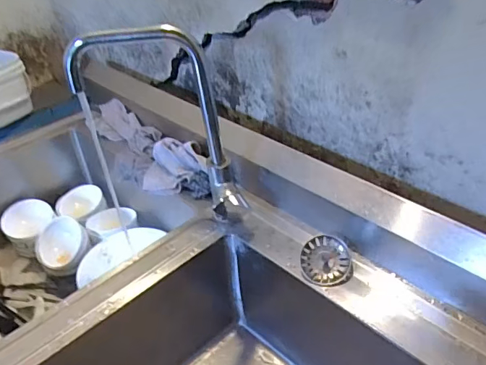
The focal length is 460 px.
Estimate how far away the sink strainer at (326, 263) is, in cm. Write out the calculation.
Endpoints: (299, 260), (352, 260)
True span ≈ 8.2 cm
Span in the image = 352 - 299 = 53 px
Depth = focal length · true span / span in the image = 460 · 8.2 / 53 = 71.2 cm
